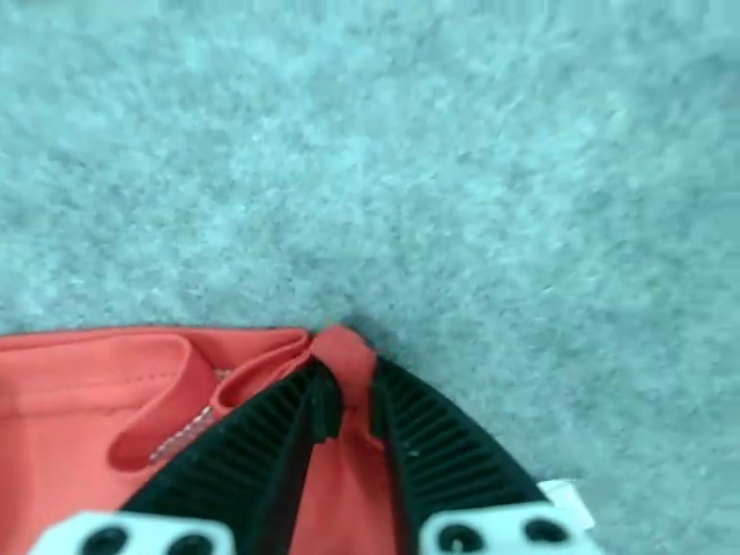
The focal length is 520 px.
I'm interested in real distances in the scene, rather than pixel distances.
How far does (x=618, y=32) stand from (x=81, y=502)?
153 millimetres

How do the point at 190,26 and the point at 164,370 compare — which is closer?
the point at 190,26

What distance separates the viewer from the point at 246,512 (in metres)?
0.081

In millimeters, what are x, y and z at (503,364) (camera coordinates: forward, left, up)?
(122, -34, -21)

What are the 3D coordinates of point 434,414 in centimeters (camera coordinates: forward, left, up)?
(10.2, -1.5, -2.7)

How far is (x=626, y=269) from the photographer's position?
0.112 m

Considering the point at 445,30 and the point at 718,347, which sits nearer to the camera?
the point at 445,30

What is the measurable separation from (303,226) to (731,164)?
8.5 centimetres

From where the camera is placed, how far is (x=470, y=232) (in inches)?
4.29

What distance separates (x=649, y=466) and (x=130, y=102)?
0.480ft

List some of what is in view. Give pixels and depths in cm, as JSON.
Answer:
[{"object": "red shirt", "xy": [140, 416], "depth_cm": 11.5}]

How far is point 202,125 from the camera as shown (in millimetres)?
100

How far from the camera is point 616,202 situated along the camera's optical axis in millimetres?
106

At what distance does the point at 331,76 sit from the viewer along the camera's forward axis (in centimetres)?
9.6

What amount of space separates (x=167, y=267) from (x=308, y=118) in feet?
0.144

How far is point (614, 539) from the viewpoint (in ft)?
0.475

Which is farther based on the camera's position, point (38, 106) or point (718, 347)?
point (718, 347)

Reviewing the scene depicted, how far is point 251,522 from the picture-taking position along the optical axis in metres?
0.080
